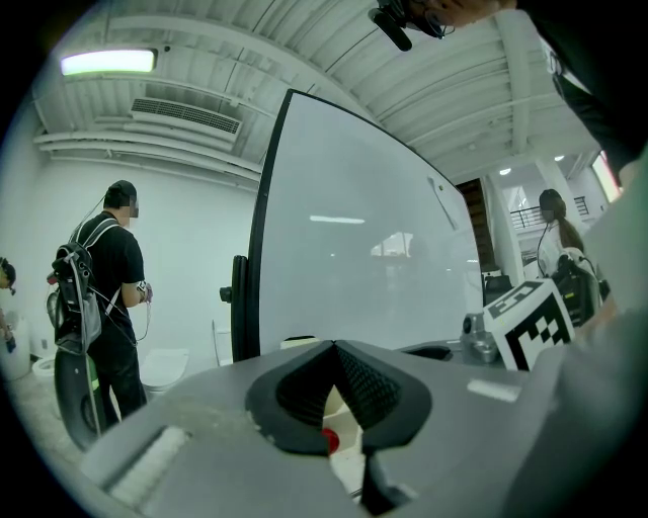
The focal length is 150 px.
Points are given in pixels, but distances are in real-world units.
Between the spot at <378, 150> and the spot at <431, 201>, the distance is 29cm.
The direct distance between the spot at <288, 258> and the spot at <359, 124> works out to 52cm.
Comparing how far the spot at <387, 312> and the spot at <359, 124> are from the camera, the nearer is the spot at <387, 312>.
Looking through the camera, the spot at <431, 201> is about 51cm away.
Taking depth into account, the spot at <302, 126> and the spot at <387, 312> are 49cm apart.
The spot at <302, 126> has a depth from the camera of 31cm.
